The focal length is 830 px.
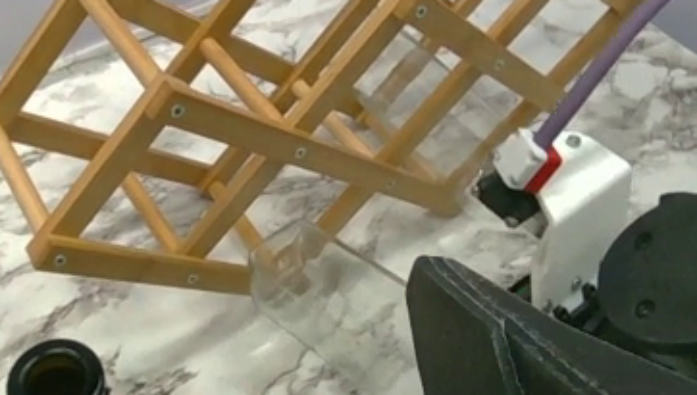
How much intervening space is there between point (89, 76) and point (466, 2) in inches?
13.38

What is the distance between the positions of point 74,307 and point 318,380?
183 mm

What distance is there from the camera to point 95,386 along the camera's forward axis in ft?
0.782

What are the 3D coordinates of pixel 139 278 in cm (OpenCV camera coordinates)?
(-12.5, 4.8, 48.5)

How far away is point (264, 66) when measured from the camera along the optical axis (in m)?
0.602

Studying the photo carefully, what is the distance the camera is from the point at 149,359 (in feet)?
1.854

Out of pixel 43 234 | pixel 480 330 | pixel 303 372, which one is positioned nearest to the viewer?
pixel 480 330

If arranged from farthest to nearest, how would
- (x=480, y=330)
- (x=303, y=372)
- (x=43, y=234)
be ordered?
(x=303, y=372) > (x=43, y=234) > (x=480, y=330)

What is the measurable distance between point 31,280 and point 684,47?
0.624 metres

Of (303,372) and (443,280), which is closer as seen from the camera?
(443,280)

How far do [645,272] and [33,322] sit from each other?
1.431ft

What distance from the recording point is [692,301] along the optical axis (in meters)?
0.265

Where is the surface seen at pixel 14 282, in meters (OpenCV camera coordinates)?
(-0.249, 0.064, 0.593)

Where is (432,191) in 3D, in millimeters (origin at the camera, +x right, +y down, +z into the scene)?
(57, -5, 622)

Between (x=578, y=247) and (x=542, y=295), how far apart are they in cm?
2.4

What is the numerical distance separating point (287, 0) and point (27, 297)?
0.407 m

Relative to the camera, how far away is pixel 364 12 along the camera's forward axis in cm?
61.0

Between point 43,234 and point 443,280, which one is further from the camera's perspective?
point 43,234

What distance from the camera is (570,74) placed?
25.15 inches

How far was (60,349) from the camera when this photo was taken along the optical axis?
0.244 m

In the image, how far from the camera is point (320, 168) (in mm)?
513

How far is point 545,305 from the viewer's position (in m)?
0.362

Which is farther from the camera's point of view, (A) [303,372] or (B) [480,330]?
(A) [303,372]
